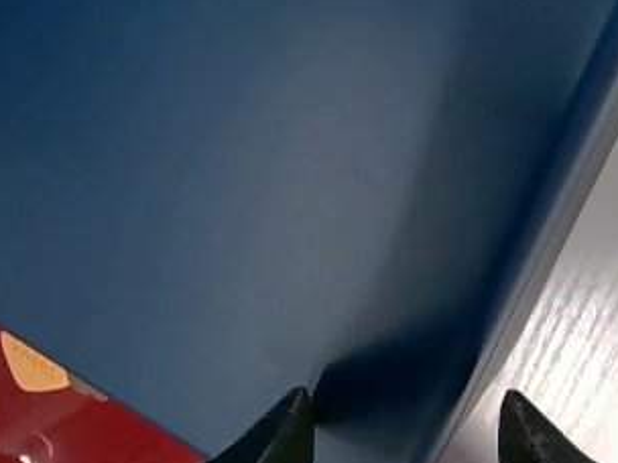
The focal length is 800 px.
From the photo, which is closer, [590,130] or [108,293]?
[590,130]

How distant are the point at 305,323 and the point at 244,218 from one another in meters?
0.023

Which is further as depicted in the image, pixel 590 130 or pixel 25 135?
pixel 25 135

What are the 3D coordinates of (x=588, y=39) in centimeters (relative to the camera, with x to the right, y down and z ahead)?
(4.1, -2.8, 11.5)

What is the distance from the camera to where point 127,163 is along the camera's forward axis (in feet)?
0.536

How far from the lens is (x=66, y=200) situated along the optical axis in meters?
0.173

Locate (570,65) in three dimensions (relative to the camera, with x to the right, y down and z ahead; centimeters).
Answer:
(3.9, -2.5, 11.7)

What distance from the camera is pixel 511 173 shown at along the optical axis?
4.89 inches

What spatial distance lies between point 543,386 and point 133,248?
0.349 feet

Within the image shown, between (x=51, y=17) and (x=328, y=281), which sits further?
(x=51, y=17)

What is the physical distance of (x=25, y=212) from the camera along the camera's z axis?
179 mm

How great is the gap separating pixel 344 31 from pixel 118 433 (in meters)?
0.183

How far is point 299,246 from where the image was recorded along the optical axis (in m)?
0.147

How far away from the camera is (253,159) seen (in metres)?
0.148

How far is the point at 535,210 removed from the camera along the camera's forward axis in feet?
0.411

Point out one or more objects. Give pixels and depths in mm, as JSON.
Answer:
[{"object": "box", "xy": [214, 72], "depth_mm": 149}]

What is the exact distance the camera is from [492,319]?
0.133 metres
